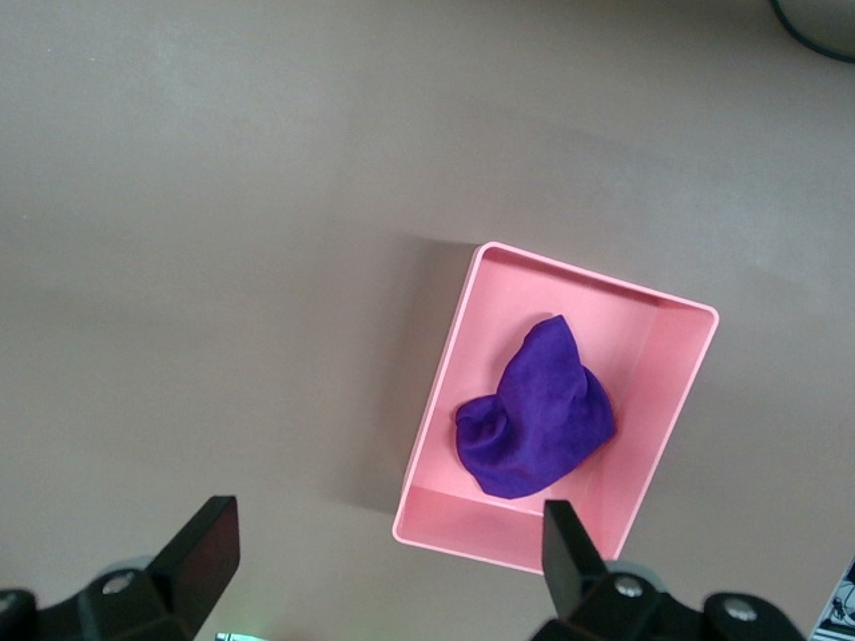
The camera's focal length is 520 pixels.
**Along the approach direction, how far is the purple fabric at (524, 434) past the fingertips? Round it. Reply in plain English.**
Around 41 cm to go.

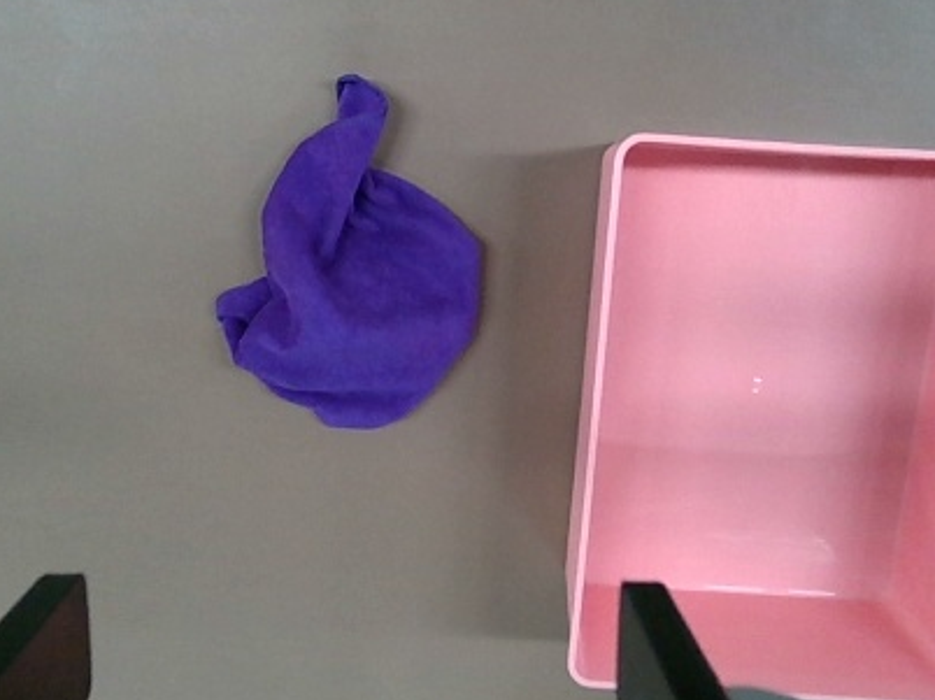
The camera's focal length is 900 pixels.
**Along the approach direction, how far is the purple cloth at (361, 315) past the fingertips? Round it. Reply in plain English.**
Around 40 cm to go.

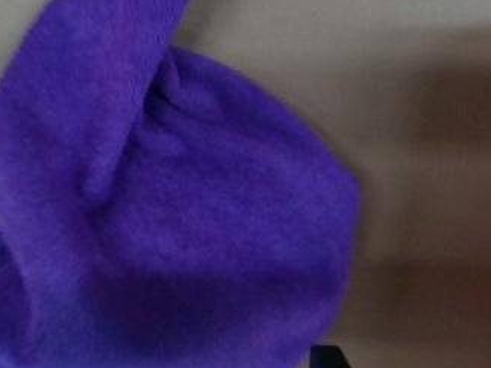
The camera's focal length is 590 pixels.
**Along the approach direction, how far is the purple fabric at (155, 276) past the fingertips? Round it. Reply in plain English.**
Around 6 cm to go.

